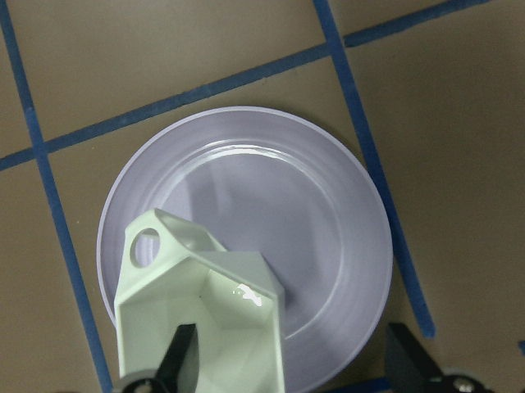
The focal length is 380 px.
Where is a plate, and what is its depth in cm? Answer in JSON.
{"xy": [274, 186], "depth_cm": 29.5}
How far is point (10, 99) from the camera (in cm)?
32.0
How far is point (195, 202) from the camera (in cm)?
30.1
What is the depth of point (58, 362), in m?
0.320
